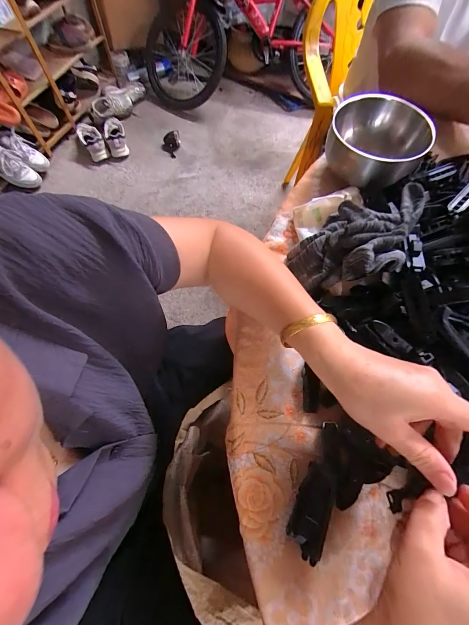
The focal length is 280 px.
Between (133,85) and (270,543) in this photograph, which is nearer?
(270,543)

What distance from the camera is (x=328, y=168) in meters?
0.409

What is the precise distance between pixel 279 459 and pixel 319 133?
1024 millimetres

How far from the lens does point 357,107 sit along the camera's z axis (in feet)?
1.275

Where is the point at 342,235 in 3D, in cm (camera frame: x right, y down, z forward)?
(12.1, -8.6, 31.3)

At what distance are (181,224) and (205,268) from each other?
0.056 metres

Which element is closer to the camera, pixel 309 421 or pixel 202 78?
pixel 309 421

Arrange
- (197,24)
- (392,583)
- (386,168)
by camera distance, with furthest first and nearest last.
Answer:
1. (197,24)
2. (386,168)
3. (392,583)

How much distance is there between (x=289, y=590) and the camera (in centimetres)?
24.6

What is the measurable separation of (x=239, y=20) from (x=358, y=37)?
0.540 meters

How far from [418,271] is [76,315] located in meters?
0.344

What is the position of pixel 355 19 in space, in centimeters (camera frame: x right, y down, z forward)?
(41.7, -101.6, 96.4)

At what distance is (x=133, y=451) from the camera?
1.046ft

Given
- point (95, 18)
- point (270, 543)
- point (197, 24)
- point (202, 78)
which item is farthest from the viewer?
point (202, 78)

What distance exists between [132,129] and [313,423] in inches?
60.34

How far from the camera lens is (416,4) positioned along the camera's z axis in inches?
19.19

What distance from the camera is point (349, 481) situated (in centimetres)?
26.5

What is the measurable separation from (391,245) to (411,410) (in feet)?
0.615

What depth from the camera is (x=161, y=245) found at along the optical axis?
11.15 inches

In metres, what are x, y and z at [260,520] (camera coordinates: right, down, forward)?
(0.024, 0.196, 0.263)

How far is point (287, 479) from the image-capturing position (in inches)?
10.87

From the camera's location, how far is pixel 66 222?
216 millimetres

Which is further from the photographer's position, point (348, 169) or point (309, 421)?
point (348, 169)
